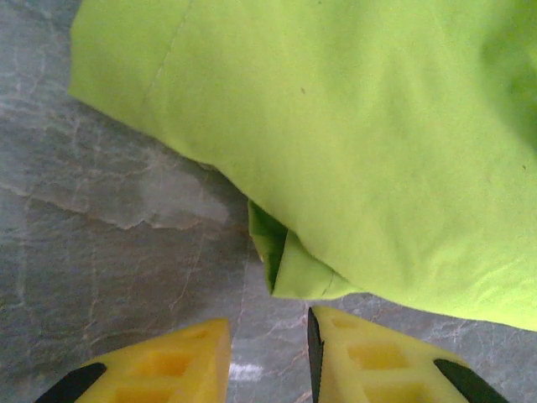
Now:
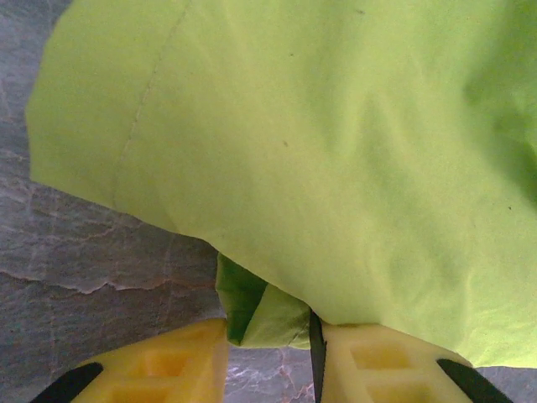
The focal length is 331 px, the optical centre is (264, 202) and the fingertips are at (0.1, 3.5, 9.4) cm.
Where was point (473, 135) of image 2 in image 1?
[490, 94]
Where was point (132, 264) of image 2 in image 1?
[167, 204]
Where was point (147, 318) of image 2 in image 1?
[180, 258]
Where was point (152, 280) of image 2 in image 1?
[185, 221]
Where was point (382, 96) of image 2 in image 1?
[403, 49]
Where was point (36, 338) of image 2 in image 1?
[79, 269]
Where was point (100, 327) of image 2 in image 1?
[137, 263]
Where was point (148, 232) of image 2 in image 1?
[183, 173]
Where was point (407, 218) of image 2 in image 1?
[423, 171]
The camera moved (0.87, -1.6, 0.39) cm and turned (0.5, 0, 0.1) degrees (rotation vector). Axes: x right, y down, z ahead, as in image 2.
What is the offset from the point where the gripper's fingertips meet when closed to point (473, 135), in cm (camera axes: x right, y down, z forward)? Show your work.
Match in image 1: (490, 94)
Lens distortion: small
Corrected for the turn = (490, 94) rotated by (-0.5, 0, -0.1) degrees = (489, 97)
Disparity in y = 97 - 135 = -38 px
Pixels from centre = 97 - 202 = -105 px
Depth = (focal length * move down - pixels from centre * move ahead) / disparity = (331 * (-1.6) - (-105) * 0.39) / (-38) = (-529.6 - (-40.95)) / (-38) = -488.65 / (-38) = 12.9 cm
Right of the camera ≈ 8.3 cm
Down from the camera ≈ -2.6 cm
From the fingertips = (right, down, depth) - fingertips = (8.3, -2.6, 12.9) - (0.1, 3.5, 9.4) = (8.2, -6.1, 3.5) cm
Would the fingertips close on that exact spot? no
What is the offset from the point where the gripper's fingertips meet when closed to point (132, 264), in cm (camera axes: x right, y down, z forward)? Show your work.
Match in image 1: (167, 204)
Lens distortion: small
Corrected for the turn = (167, 204) rotated by (-0.5, 0, -0.1) degrees = (167, 207)
Disparity in y = 207 - 264 = -57 px
Pixels from centre = 207 - 202 = 5 px
Depth = (focal length * move down - pixels from centre * move ahead) / disparity = (331 * (-1.6) - 5 * 0.39) / (-57) = (-529.6 - 1.95) / (-57) = -531.55 / (-57) = 9.3 cm
Right of the camera = (x - centre x) * depth / focal length = (132 - 264) * 9.3 / 331 = -3.7 cm
Down from the camera = (y - centre y) * depth / focal length = (264 - 202) * 9.3 / 331 = 1.7 cm
From the fingertips = (right, down, depth) - fingertips = (-3.7, 1.7, 9.3) - (0.1, 3.5, 9.4) = (-3.8, -1.8, -0.1) cm
Would the fingertips close on that exact spot? maybe
